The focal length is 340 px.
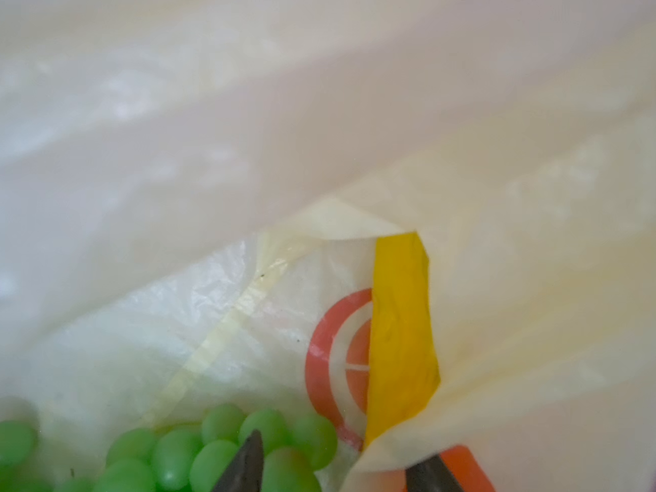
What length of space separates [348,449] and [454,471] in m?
0.047

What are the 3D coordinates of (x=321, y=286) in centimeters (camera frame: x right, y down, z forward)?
(-0.3, 1.7, 14.3)

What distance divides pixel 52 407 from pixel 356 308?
0.135 meters

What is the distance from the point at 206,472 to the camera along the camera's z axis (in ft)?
0.354

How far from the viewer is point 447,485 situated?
7.0 cm

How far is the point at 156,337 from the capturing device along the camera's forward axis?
5.78 inches

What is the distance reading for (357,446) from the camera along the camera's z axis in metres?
0.136

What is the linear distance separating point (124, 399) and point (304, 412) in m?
0.077

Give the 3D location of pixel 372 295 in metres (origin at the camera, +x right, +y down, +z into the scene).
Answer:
(0.018, 0.020, 0.140)

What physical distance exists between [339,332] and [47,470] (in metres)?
0.129

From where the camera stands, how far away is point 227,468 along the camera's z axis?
0.253 ft

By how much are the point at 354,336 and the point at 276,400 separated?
0.041m

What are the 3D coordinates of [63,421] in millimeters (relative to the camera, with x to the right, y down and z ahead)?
(-112, 69, 143)

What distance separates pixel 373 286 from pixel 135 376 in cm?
10.8

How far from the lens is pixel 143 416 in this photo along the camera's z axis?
142 mm

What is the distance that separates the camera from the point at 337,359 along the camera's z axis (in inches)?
5.52

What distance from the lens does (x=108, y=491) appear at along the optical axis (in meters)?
0.104

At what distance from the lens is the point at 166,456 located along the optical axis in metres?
0.117
